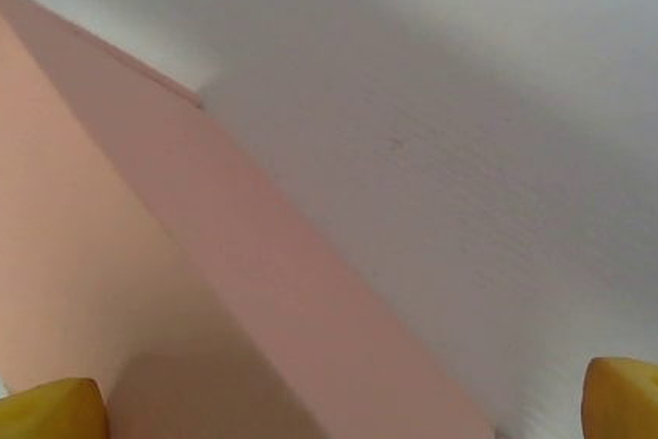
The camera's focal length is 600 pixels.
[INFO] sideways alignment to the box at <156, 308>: 1.1 in left.
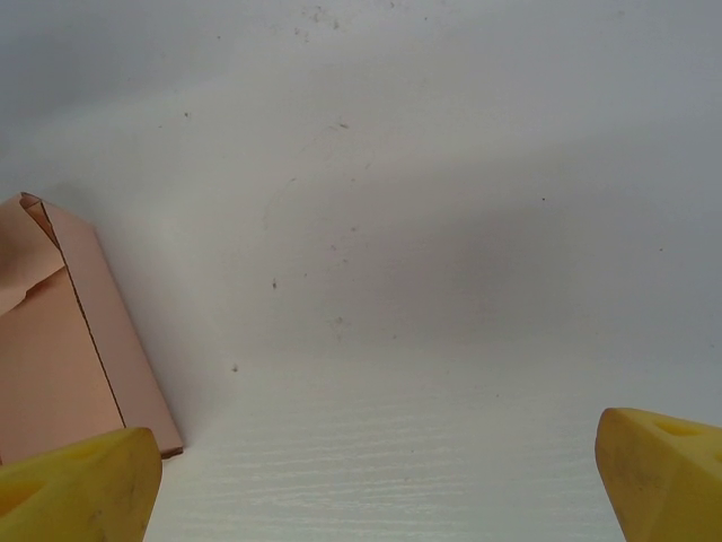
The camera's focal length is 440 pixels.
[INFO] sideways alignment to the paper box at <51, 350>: 7.0 in left.
